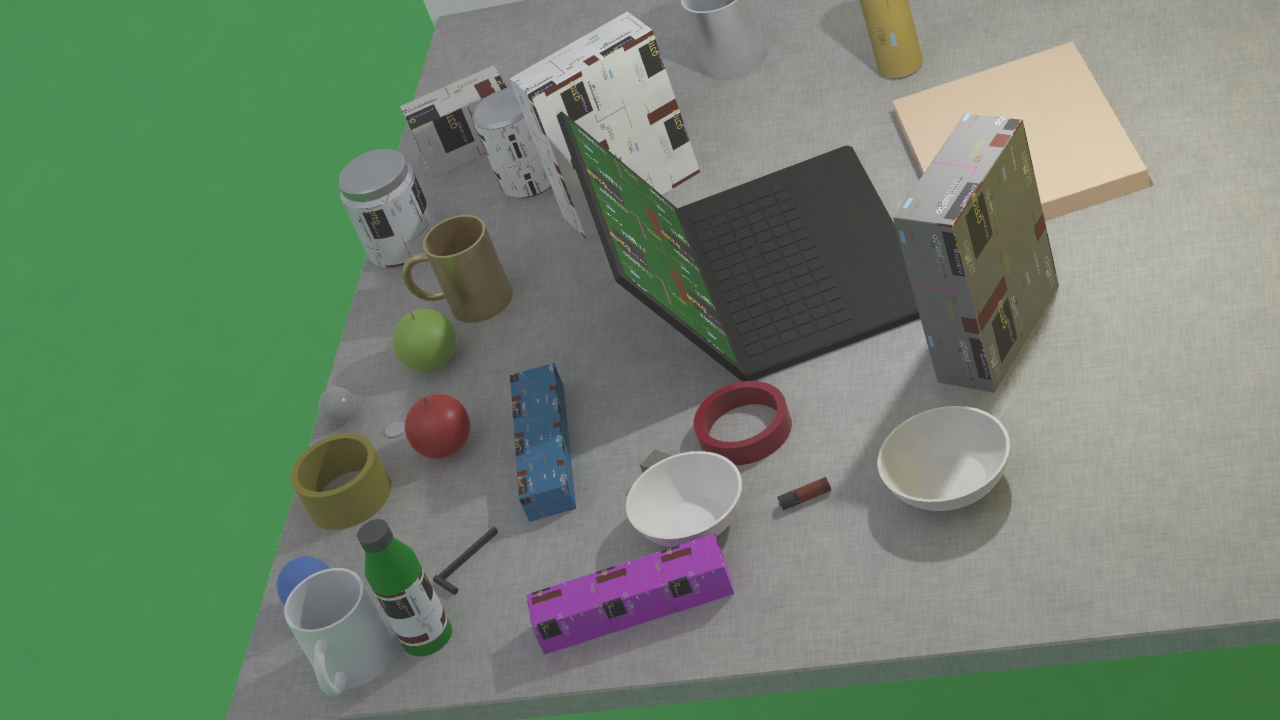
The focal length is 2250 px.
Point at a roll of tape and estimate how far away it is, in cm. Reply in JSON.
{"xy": [349, 496], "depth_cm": 225.9}
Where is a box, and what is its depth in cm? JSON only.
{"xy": [609, 108], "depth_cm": 245.8}
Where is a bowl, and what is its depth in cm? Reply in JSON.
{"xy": [685, 498], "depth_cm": 216.5}
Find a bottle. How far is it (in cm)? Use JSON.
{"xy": [403, 590], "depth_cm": 206.1}
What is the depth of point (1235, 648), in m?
2.778
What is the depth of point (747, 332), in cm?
231.2
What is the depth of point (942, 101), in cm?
249.0
